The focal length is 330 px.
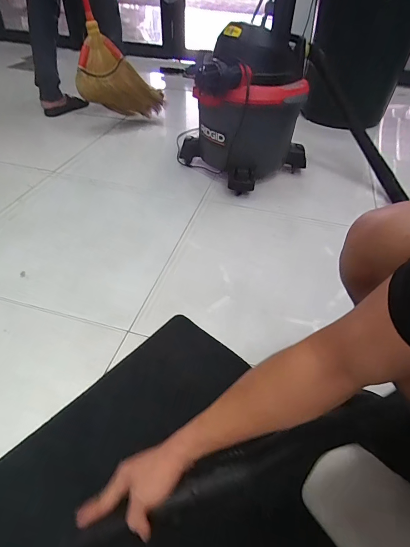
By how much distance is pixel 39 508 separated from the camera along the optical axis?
1.542ft

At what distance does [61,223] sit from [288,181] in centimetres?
84.8

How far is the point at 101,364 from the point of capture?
678mm

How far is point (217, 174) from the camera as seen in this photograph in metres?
1.200

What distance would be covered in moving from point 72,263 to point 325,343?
2.529 ft

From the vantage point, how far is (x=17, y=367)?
676 millimetres

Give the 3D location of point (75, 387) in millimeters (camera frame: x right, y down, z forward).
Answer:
(-254, 223, 642)

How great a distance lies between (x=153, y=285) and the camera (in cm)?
87.4

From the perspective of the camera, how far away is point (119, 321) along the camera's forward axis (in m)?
0.766

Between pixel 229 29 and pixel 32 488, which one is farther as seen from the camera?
pixel 229 29

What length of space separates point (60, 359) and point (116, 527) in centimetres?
33.3

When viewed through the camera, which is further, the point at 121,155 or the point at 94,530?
the point at 121,155

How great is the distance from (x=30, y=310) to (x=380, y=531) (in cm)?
79.3

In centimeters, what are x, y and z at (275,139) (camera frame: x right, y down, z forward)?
(25.2, -48.0, 117.7)

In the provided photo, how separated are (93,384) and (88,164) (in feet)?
3.127

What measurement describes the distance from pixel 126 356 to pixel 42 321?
0.749 feet

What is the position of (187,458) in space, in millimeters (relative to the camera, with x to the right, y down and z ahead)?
(-24, 244, 435)

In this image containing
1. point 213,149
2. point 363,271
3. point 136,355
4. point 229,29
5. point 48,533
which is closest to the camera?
point 363,271

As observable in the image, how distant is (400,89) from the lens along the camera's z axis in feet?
6.478

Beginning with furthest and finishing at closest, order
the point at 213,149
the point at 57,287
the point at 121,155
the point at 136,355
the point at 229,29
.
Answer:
the point at 121,155
the point at 213,149
the point at 229,29
the point at 57,287
the point at 136,355

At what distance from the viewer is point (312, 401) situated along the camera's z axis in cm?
37.6

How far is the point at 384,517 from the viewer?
495 millimetres

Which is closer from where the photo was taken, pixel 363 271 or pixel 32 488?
pixel 363 271
